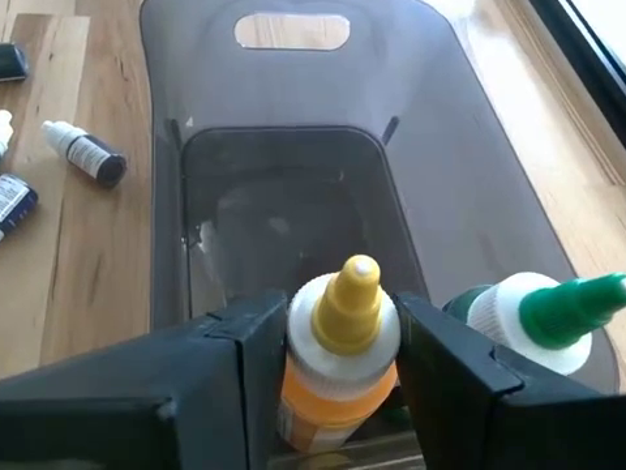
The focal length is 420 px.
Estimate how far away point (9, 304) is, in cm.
18.3
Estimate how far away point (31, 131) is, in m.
0.228
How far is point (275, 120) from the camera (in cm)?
25.0
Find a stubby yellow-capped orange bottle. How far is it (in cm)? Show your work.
Pixel: (343, 325)
Edges: (289, 349), (392, 359)
Apparent size = sqrt((392 - 289)^2 + (359 - 349)^2) = 103 px
Real size ≈ 2.3 cm
Depth = focal length * real size / apparent size = 420 * 2.3 / 103 = 9.4 cm
